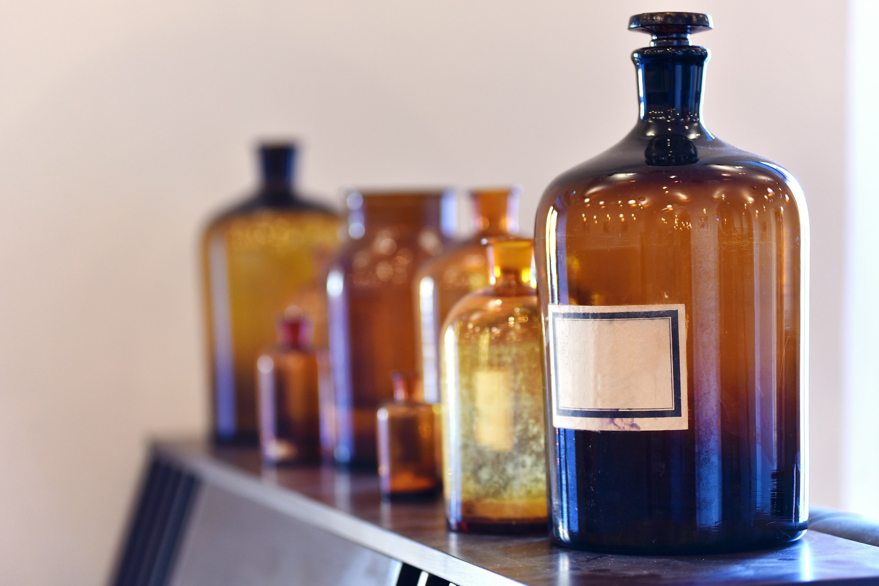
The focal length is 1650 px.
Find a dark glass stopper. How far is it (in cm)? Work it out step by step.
Pixel: (670, 26)
Edges: (628, 26), (711, 25)
Size in the image = √((711 - 628)² + (26 - 25)²) = 83 px
Physical size ≈ 5.4 cm
Depth = focal length × physical size / size in the image = 1650 × 5.4 / 83 = 107.3 cm
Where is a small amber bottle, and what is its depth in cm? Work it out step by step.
Pixel: (495, 402)
Edges: (490, 531), (498, 241)
Size in the image = √((498 - 490)² + (531 - 241)²) = 290 px
Physical size ≈ 20.4 cm
Depth = focal length × physical size / size in the image = 1650 × 20.4 / 290 = 116.1 cm
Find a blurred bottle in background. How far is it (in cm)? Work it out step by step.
Pixel: (259, 282)
Edges: (219, 441), (293, 145)
Size in the image = √((293 - 219)² + (441 - 145)²) = 305 px
Physical size ≈ 31.7 cm
Depth = focal length × physical size / size in the image = 1650 × 31.7 / 305 = 171.5 cm
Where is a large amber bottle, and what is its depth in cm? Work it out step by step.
Pixel: (676, 329)
Edges: (667, 12), (680, 549)
Size in the image = √((680 - 667)² + (549 - 12)²) = 537 px
Physical size ≈ 34.3 cm
Depth = focal length × physical size / size in the image = 1650 × 34.3 / 537 = 105.4 cm
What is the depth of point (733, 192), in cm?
104.5
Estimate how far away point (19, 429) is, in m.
1.81
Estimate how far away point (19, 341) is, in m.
1.81
